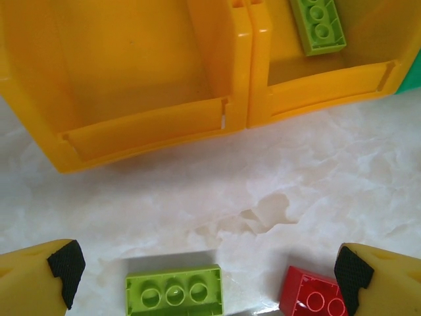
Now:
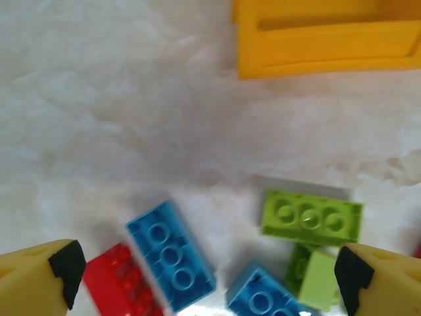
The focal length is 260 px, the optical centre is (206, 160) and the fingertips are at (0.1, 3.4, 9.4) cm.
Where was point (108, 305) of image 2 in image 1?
out of view
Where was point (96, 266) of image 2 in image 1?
out of view
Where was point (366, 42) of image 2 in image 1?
[181, 121]
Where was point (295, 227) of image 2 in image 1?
[162, 306]
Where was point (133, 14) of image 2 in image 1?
out of view
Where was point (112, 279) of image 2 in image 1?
out of view
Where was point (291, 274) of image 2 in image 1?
out of view
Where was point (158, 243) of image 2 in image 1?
out of view
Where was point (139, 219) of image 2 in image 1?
out of view
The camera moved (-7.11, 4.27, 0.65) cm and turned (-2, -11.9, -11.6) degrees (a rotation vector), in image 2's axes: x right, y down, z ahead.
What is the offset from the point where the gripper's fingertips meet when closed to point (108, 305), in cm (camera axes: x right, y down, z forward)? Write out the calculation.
In image 1: out of view, so can't triangulate
Depth ≈ 15.4 cm
Right of the camera ≈ -5.9 cm
Down from the camera ≈ 8.8 cm
Offset = (right, down, depth) - fingertips = (-5.9, 8.8, 15.4) - (0.1, 3.4, 9.4) = (-6.0, 5.4, 6.0) cm
If I closed now, would that point be between the fingertips? no
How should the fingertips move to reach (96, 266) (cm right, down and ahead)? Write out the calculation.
In image 1: out of view, so can't triangulate
Depth ≈ 15.8 cm
Right of the camera ≈ -6.8 cm
Down from the camera ≈ 6.6 cm
Offset = (right, down, depth) - fingertips = (-6.8, 6.6, 15.8) - (0.1, 3.4, 9.4) = (-6.9, 3.2, 6.4) cm
If I closed now, would that point be between the fingertips? no
